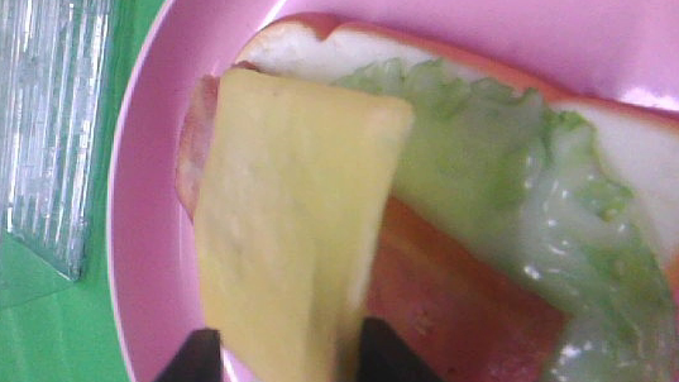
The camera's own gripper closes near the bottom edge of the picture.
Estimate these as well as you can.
Report the horizontal and vertical correction that brings the gripper in line with the pink plate near (x=574, y=4).
A: 66 millimeters to the right, 64 millimeters down
B: 66 millimeters to the right, 64 millimeters up
C: 66 millimeters to the left, 64 millimeters up
D: 66 millimeters to the left, 64 millimeters down
B
Tell me the sideways offset of the cheese near (x=305, y=153) relative to the end effector.
6 millimeters to the right
How far is the cheese near (x=305, y=153) in front of your fingers, counting only the gripper's forward direction?
23 millimeters
